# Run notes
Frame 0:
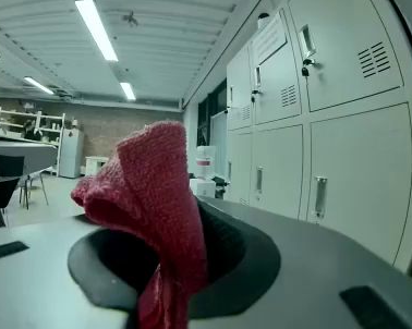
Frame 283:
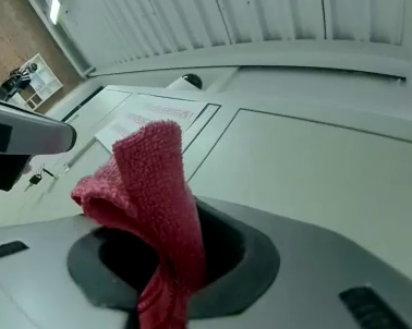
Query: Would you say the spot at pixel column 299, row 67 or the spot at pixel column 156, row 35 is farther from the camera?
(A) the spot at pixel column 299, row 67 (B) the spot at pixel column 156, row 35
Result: B
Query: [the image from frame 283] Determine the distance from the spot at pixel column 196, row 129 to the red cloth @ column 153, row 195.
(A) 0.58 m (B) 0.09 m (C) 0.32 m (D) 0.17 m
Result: D
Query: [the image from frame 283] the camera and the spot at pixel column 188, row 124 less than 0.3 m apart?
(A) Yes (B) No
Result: A
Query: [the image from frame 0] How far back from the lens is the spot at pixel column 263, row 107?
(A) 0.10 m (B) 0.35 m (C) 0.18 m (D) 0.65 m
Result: D
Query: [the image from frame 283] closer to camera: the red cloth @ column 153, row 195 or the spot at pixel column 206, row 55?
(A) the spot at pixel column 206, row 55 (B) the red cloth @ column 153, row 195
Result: B
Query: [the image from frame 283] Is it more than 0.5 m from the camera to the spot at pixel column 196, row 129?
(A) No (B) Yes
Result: A
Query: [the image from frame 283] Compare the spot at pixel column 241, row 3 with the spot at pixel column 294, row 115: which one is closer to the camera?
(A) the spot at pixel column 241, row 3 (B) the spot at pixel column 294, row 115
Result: B
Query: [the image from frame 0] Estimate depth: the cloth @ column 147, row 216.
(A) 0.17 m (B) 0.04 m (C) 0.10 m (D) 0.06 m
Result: D
